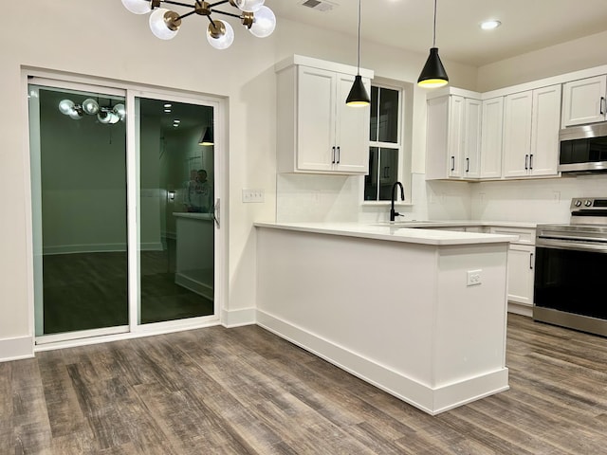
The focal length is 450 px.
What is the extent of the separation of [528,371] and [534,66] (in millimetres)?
3614

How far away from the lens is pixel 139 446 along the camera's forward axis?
209cm

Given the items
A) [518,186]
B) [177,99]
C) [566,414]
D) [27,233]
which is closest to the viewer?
[566,414]

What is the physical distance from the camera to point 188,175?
4.01 metres

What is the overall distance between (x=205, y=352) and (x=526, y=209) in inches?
153

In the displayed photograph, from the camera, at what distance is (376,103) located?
5.07 meters

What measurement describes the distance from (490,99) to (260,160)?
9.32ft

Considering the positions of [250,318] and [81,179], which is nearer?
[81,179]

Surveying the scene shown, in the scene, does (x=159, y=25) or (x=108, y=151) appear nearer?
(x=159, y=25)

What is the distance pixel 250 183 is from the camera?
4.15 meters

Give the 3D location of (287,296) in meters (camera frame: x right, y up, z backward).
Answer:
(-0.13, -0.57, -3.77)

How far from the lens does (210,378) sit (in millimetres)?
2891

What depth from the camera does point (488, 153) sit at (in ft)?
17.0

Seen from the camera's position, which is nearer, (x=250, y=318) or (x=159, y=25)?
(x=159, y=25)

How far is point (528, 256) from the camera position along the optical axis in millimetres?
4461

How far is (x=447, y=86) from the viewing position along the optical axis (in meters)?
5.26

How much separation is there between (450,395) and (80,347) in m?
2.69

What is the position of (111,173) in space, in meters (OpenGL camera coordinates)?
(-1.54, 0.43, -3.64)

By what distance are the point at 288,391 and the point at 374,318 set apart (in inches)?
26.7

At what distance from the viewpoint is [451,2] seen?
12.7ft

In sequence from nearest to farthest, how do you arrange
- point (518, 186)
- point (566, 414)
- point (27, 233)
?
point (566, 414) < point (27, 233) < point (518, 186)

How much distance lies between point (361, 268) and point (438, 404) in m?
0.91

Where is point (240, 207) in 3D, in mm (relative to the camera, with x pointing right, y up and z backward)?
(-573, 185, -4113)
